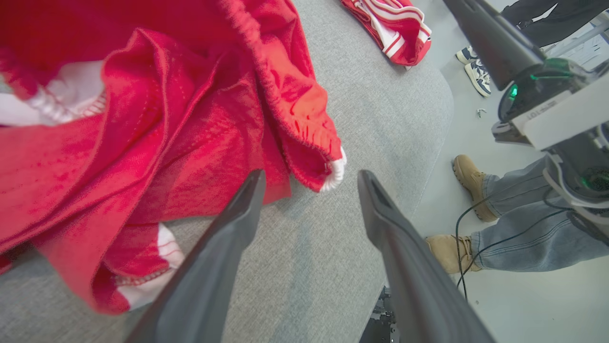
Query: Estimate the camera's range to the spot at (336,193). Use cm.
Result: About 18.6 cm.
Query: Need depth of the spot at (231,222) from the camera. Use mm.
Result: I'd say 77 mm.
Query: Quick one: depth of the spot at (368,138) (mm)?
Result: Estimated at 234 mm.
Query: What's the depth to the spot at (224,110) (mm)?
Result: The depth is 118 mm.
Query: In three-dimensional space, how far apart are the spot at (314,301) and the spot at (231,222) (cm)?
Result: 10.5 cm or so.
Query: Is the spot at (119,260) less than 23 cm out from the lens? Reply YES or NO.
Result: YES
